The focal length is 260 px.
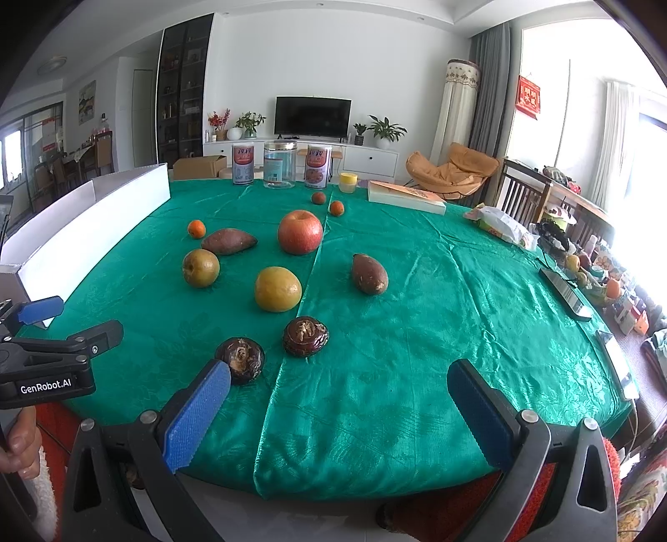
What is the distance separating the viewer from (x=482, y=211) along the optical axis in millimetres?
570

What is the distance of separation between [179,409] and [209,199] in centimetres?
60.5

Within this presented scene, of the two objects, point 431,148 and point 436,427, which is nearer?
point 436,427

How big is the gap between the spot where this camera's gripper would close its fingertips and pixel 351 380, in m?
0.105

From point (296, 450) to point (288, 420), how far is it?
0.027 m

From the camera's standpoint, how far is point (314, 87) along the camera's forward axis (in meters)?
2.316

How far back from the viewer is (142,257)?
33.5 centimetres

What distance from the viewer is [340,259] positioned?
0.384 meters

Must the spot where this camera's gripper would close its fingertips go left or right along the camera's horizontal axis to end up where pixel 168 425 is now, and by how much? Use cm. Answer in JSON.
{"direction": "left", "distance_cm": 5.2}

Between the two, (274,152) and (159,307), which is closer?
(159,307)

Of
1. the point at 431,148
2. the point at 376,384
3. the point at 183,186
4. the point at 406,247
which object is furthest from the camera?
the point at 431,148

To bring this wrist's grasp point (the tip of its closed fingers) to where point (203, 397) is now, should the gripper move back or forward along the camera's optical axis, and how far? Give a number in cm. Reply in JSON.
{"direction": "back", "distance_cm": 4.8}

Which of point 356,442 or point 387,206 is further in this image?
point 387,206

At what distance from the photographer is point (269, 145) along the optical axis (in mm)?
585

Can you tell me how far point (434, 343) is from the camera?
26.7cm

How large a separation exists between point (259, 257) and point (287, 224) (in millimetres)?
64

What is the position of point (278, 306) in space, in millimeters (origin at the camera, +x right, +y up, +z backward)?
(-62, -20, -265)

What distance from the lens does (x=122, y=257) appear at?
329 mm

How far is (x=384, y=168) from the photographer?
2.733 m

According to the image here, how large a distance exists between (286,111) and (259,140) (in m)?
0.480

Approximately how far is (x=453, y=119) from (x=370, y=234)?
9.035ft

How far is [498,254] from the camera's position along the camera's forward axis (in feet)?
1.576

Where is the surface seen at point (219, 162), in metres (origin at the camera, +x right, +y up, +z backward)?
(-1.357, 1.440, -2.490)

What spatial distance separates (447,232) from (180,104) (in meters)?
3.603

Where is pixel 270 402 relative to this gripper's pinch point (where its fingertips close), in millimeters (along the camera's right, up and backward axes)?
(-56, -59, -64)

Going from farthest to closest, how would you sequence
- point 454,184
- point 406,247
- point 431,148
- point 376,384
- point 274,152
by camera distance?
point 431,148, point 454,184, point 274,152, point 406,247, point 376,384

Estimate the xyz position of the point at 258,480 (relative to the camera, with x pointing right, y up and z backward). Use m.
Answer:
(-0.058, -0.143, -0.143)
